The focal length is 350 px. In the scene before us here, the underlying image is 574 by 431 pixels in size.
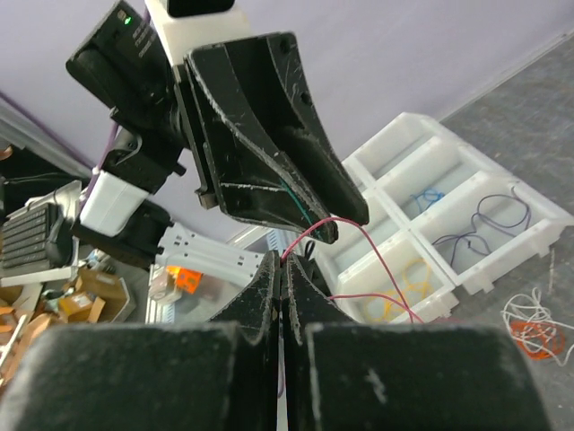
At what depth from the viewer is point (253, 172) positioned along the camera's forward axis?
0.205m

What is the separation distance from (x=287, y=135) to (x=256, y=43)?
0.055 meters

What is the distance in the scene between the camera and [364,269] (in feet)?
1.907

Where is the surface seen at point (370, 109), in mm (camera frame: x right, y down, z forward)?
(189, -234, 775)

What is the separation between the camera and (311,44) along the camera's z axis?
0.654 metres

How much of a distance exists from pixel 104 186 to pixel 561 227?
58.2 cm

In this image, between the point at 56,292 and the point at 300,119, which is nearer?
the point at 300,119

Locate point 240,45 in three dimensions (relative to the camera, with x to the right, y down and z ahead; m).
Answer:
(-0.025, -0.097, 0.198)

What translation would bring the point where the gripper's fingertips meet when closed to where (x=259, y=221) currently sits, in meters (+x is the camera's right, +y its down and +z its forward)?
(-0.013, -0.015, 0.064)

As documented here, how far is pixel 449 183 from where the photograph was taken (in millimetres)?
650

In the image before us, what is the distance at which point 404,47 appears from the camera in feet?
2.260

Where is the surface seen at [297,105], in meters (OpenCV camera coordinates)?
(0.007, -0.064, 0.202)

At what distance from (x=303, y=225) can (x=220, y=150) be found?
6.7 cm

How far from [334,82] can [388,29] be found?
0.136m

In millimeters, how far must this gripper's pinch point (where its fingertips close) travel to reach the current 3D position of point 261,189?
65

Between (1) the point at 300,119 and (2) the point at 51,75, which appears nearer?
(1) the point at 300,119

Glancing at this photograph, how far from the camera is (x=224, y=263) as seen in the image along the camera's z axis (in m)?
0.564

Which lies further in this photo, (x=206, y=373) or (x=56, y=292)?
(x=56, y=292)

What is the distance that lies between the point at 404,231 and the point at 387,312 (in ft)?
0.467

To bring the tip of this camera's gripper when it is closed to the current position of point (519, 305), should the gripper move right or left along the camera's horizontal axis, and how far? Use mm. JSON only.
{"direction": "right", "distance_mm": 308}

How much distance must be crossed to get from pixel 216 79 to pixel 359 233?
56.4 cm

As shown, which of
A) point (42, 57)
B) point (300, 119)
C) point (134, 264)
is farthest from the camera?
point (42, 57)

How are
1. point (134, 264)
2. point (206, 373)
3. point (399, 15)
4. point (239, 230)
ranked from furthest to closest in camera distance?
point (239, 230)
point (399, 15)
point (134, 264)
point (206, 373)

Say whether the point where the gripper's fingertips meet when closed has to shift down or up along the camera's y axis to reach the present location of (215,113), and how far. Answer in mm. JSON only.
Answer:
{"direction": "up", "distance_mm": 76}

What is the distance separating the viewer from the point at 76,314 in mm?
2540

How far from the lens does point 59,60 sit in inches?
23.29

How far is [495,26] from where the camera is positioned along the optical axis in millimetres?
695
